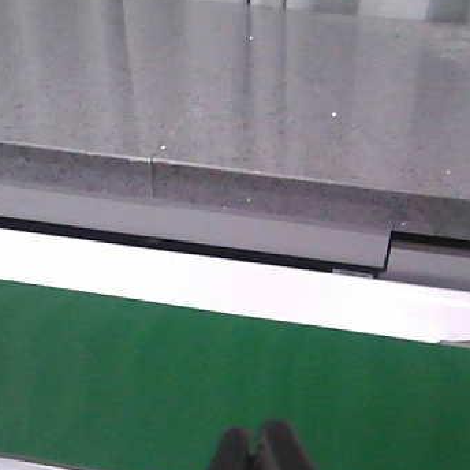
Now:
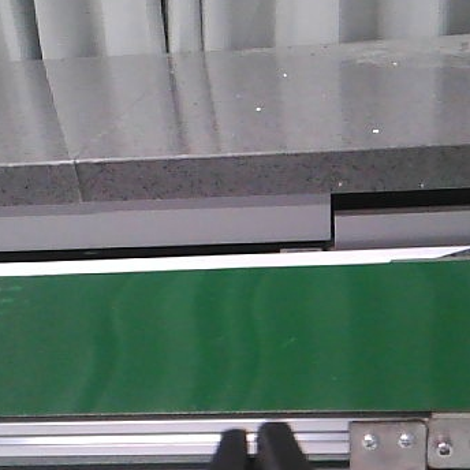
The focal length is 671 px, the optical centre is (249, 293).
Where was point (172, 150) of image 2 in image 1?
[246, 162]
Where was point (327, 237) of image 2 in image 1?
[380, 264]
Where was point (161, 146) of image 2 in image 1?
[236, 154]
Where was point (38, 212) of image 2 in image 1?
[109, 197]
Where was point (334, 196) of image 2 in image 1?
[394, 232]
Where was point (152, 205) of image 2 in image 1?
[217, 209]
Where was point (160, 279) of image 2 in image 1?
[222, 323]
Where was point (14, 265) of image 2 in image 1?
[79, 241]
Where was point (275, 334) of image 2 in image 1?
[323, 414]
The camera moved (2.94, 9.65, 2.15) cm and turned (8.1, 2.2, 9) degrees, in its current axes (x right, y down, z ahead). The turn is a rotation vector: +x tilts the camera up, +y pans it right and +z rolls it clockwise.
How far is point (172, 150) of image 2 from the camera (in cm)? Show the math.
Match in image 1: (246, 162)
Lens distortion: small
Corrected for the turn = (246, 162) rotated by (-8.1, -2.2, -9) degrees = (208, 262)
Parallax in y = 262 − 150 = 112 px
Pixels from centre = 262 − 293 = -31 px
Depth = (focal length × move down − pixels from centre × move ahead) / parallax = (671 × 9.65 − (-31) × 2.15) / 112 = (6475.15 − (-66.65)) / 112 = 6541.8 / 112 = 58.4 cm
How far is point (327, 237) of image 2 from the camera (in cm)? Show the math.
Match in image 1: (380, 264)
Lens distortion: small
Corrected for the turn = (380, 264) rotated by (-8.1, -2.2, -9) degrees = (355, 340)
Parallax in y = 340 − 237 = 103 px
Pixels from centre = 340 − 293 = 47 px
Depth = (focal length × move down − pixels from centre × move ahead) / parallax = (671 × 9.65 − 47 × 2.15) / 103 = (6475.15 − 101.05) / 103 = 6374.1 / 103 = 61.9 cm
